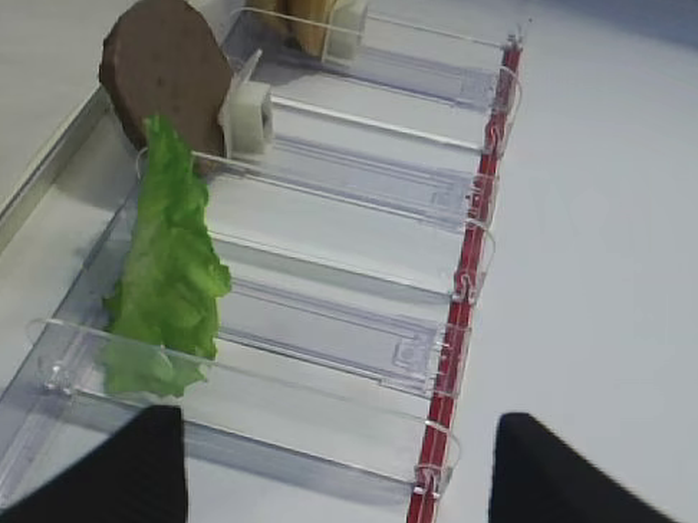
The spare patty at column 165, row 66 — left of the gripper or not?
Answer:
Yes.
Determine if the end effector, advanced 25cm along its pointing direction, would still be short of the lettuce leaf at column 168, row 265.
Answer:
No.
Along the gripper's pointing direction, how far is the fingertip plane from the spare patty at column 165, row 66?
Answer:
26.6cm or so.
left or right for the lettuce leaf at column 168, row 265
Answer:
Should be left.
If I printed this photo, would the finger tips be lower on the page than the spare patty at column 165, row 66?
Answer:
Yes.
